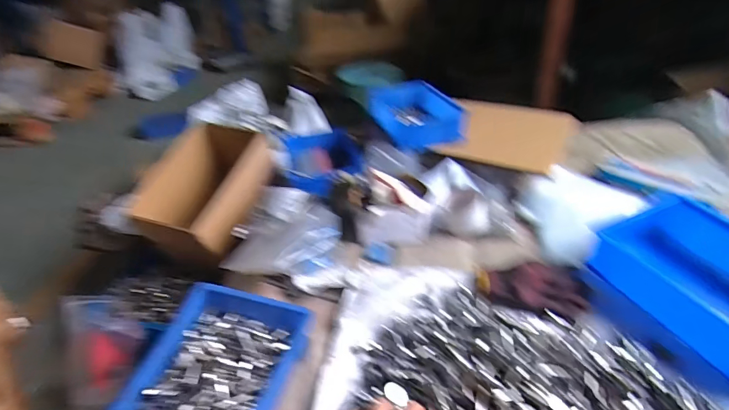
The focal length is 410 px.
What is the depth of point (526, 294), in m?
0.630
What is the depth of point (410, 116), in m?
1.006
